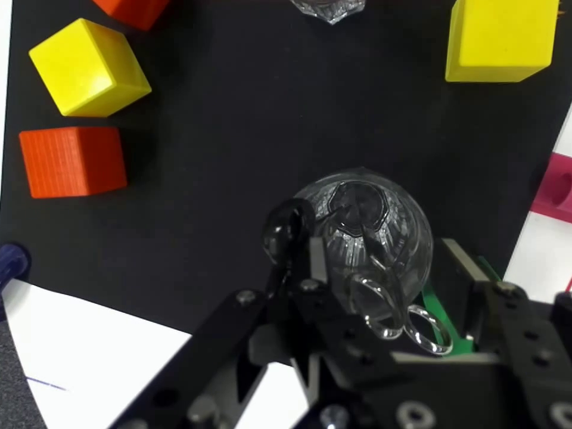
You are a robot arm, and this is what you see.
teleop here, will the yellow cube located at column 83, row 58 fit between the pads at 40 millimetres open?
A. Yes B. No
B
